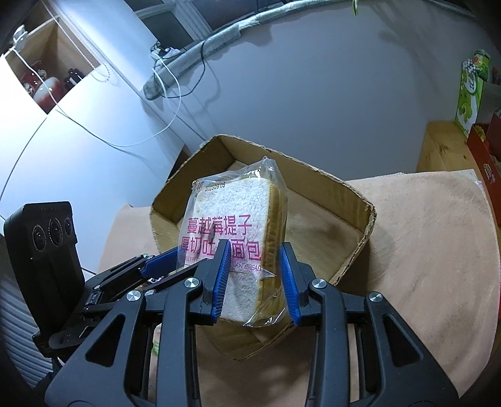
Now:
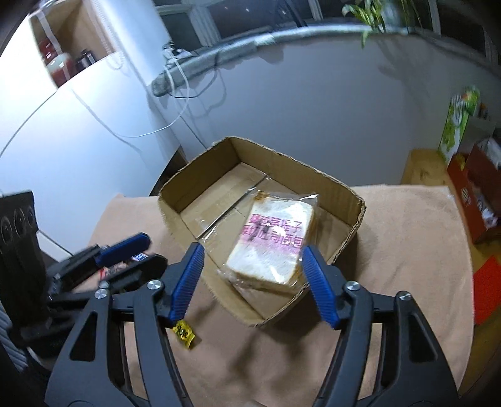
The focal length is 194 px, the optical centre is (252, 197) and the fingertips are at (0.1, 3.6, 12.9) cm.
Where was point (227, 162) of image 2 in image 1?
[220, 162]
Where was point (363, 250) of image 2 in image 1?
[376, 260]
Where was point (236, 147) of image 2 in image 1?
[227, 145]
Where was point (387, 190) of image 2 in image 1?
[404, 181]
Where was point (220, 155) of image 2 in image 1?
[211, 156]
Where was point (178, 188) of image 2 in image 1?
[170, 198]
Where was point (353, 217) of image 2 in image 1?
[363, 222]
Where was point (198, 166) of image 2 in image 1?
[187, 171]
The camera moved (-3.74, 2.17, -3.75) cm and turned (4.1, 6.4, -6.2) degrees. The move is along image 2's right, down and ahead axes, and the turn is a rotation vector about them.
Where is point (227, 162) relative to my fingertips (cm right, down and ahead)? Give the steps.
Match in image 1: (220, 162)
Lens distortion: small
With the camera's turn undone = (220, 162) rotated by (-4.1, -6.4, 6.2) degrees = (201, 171)
Disparity in x = 201 - 227 = -26 px
Pixels from centre = 201 - 252 = -51 px
Depth = (focal length * move right - pixels from centre * move ahead) / disparity = (194 * (-3.74) - (-51) * (-3.75)) / (-26) = (-725.56 - 191.25) / (-26) = -916.81 / (-26) = 35.3 cm
Right of the camera = (x - centre x) * depth / focal length = (227 - 252) * 35.3 / 194 = -4.5 cm
Down from the camera = (y - centre y) * depth / focal length = (162 - 197) * 35.3 / 194 = -6.4 cm
From the fingertips = (right, down, depth) - fingertips = (-4.5, -6.4, 35.3) - (0.1, 3.6, 12.9) = (-4.6, -10.0, 22.4) cm
Between the fingers? no
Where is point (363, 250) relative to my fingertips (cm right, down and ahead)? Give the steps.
Match in image 1: (376, 260)
Lens distortion: too large to triangulate
Depth: about 20.1 cm
Right of the camera: about 13.5 cm
Down from the camera: about 6.5 cm
From the fingertips = (right, down, depth) - fingertips = (13.5, 6.5, 20.1) - (0.1, 3.6, 12.9) = (13.4, 2.9, 7.2) cm
Between the fingers? no
